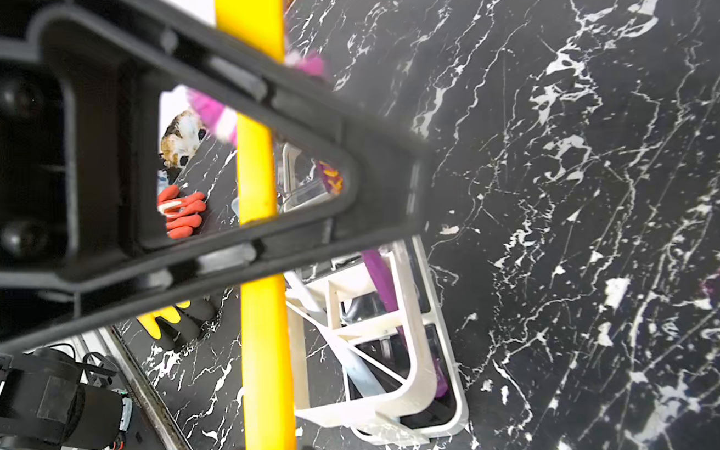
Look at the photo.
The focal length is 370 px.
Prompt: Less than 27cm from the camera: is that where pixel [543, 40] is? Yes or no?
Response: no

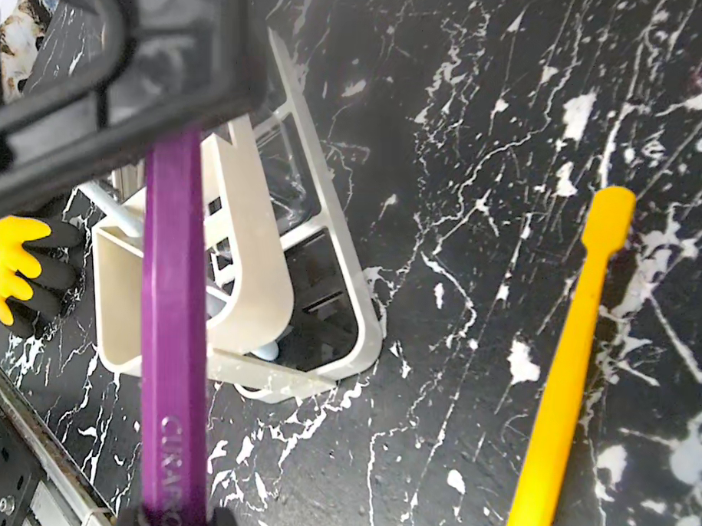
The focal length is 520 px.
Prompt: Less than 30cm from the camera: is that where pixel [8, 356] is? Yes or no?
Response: no

